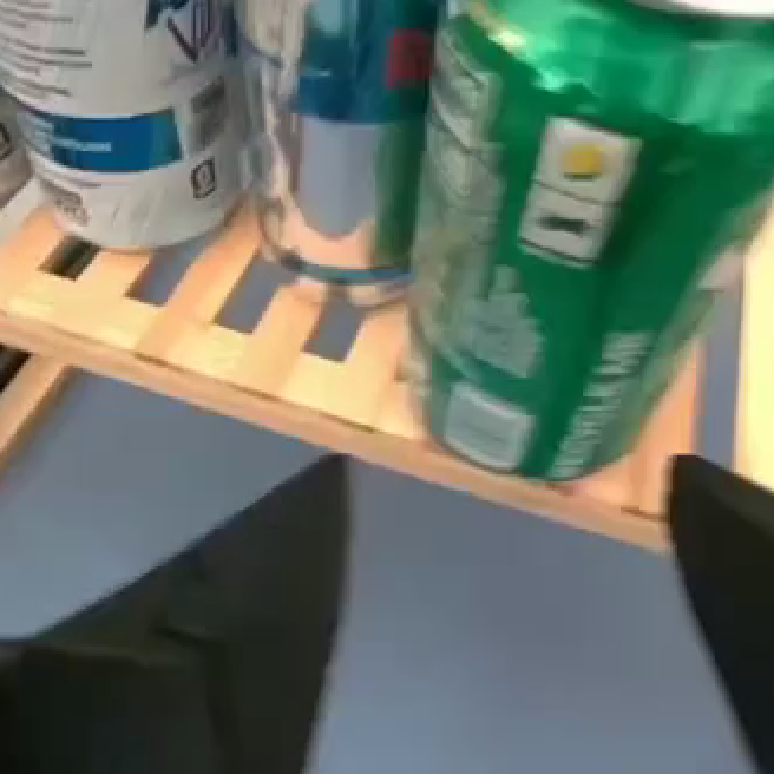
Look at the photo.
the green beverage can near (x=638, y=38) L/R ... Right
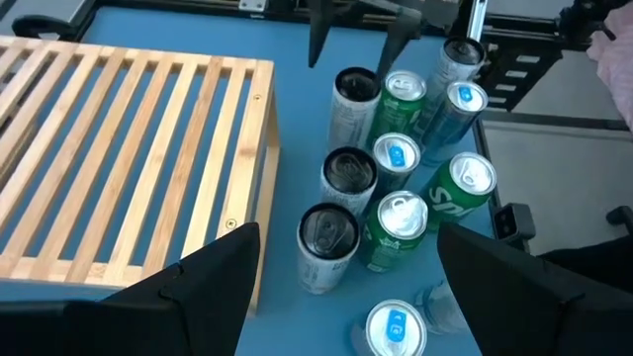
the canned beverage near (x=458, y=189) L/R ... Right
